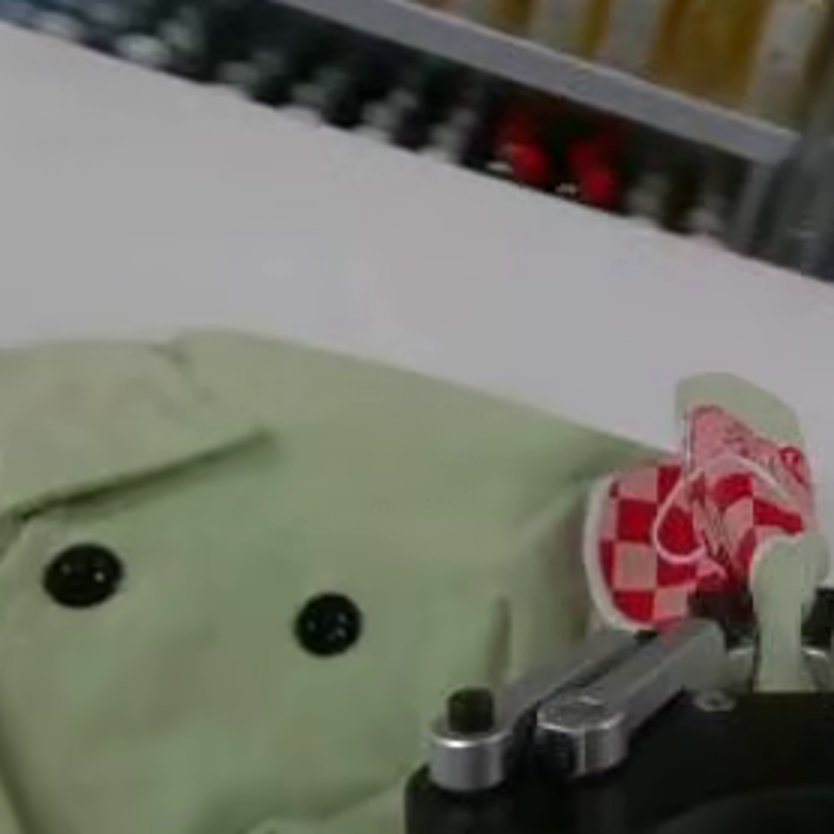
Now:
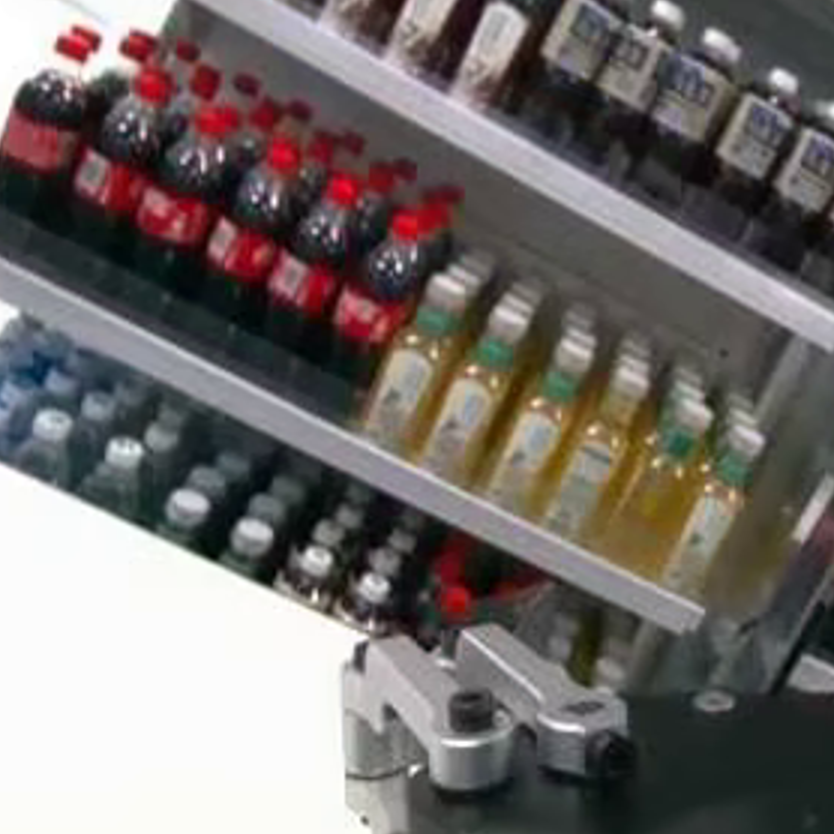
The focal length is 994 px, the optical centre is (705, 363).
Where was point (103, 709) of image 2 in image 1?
[8, 209]
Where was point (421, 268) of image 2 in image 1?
out of view
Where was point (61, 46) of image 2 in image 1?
out of view
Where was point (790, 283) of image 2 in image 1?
out of view
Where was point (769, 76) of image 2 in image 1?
out of view
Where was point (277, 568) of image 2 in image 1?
hidden
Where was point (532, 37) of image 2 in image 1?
out of view
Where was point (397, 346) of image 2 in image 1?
out of view
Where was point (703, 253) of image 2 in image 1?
out of view
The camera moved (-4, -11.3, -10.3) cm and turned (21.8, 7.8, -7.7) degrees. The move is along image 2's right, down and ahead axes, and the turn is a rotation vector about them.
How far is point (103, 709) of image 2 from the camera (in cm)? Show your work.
Match in image 1: (8, 209)
Lens distortion: too large to triangulate
Estimated depth ≈ 43.0 cm
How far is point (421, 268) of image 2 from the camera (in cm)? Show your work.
Match in image 1: out of view, so can't triangulate
Estimated depth ≈ 105.2 cm
